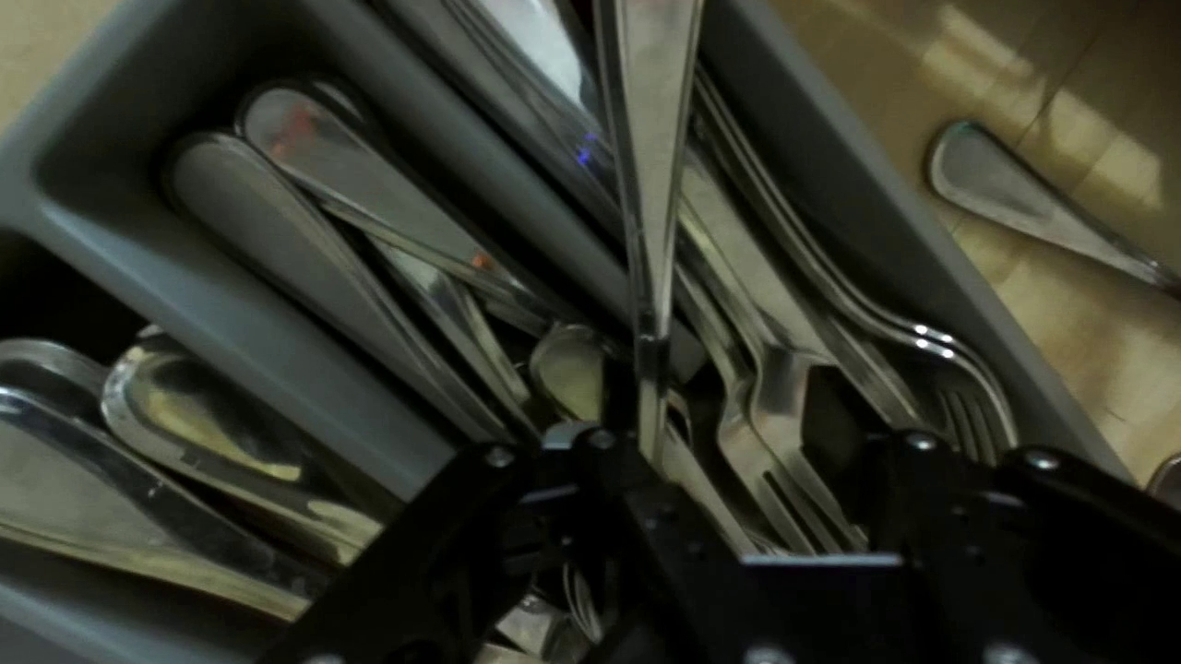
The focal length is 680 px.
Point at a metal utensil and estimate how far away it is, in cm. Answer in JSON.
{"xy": [223, 183], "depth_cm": 14.5}
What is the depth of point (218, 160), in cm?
14.4
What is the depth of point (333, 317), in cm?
15.7
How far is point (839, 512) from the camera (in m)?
0.182
